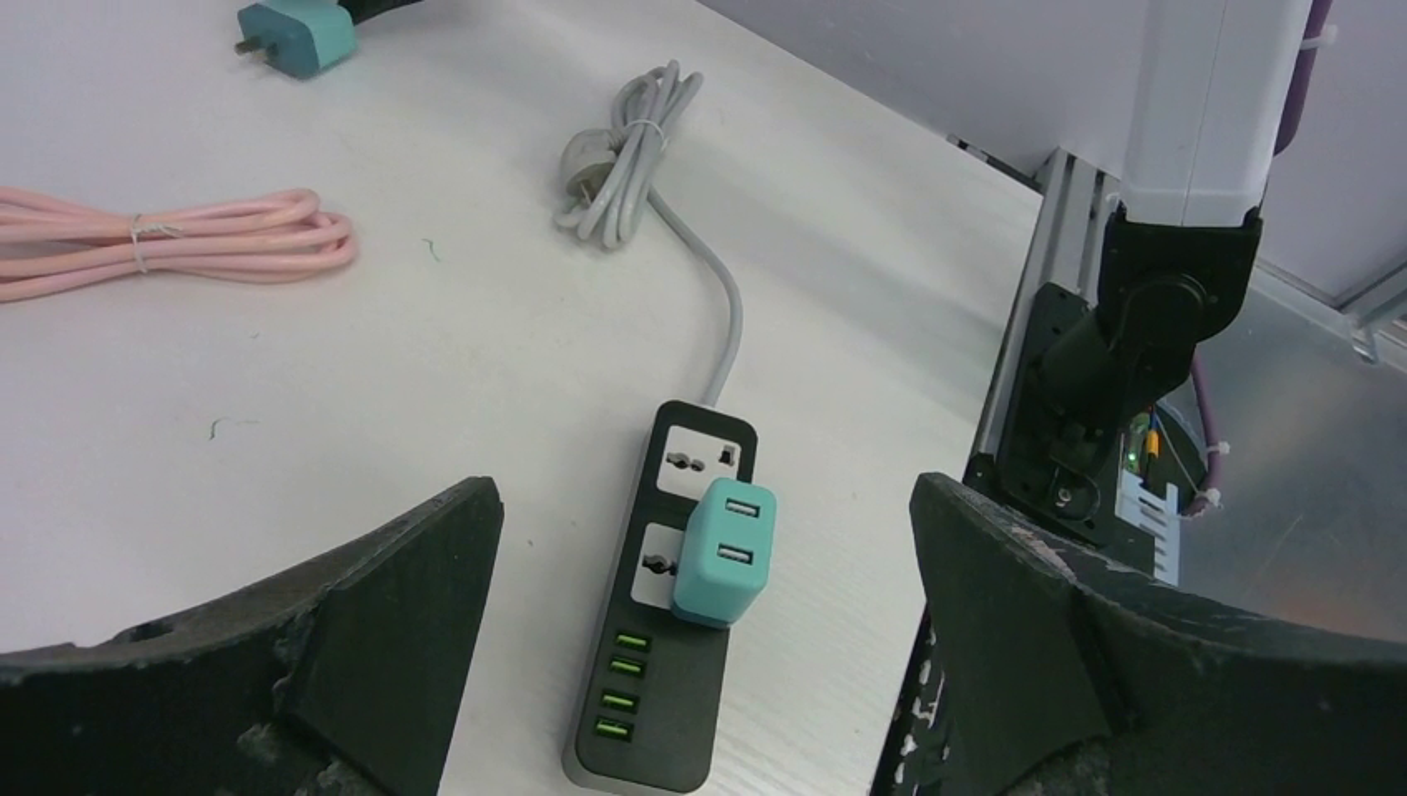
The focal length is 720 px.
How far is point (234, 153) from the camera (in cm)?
37.3
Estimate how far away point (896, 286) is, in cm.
46.8
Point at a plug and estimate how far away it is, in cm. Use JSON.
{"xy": [725, 556], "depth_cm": 24.4}
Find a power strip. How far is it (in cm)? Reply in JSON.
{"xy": [637, 750], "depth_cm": 24.4}
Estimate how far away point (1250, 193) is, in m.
0.313
